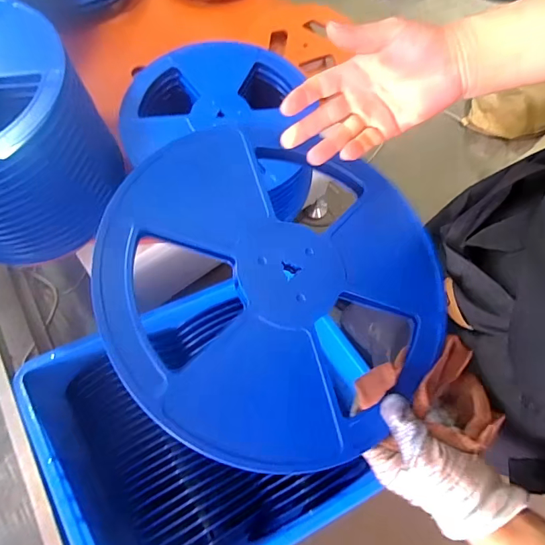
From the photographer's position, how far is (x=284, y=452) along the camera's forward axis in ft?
1.023

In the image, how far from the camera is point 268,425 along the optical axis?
0.320 meters

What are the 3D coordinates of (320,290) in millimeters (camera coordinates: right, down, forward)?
(43, 17, 363)

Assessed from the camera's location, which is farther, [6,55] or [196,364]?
[6,55]

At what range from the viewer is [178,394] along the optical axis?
0.301 m

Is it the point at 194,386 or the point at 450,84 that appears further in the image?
the point at 450,84

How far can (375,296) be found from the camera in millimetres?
382

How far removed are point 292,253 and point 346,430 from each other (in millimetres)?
159

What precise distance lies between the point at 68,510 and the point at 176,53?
0.790 metres

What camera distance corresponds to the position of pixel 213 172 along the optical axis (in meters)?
0.384

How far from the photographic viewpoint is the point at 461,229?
417mm

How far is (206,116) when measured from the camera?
0.663 metres

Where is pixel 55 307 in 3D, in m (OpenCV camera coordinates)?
(-0.668, 0.109, 1.239)

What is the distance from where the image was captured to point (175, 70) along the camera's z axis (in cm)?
70.2

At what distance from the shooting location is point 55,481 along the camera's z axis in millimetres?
677

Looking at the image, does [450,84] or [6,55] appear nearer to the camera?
[450,84]

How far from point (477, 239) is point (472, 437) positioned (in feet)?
0.599

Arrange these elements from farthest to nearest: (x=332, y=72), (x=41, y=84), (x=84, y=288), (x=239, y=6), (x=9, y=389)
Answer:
1. (x=84, y=288)
2. (x=239, y=6)
3. (x=9, y=389)
4. (x=41, y=84)
5. (x=332, y=72)

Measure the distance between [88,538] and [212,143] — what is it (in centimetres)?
65.4

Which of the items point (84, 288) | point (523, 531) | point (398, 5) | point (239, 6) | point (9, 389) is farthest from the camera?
point (398, 5)

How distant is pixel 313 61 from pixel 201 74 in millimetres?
350

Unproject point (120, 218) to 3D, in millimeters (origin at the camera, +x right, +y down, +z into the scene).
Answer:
(-127, -45, 336)

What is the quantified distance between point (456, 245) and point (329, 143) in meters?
0.173
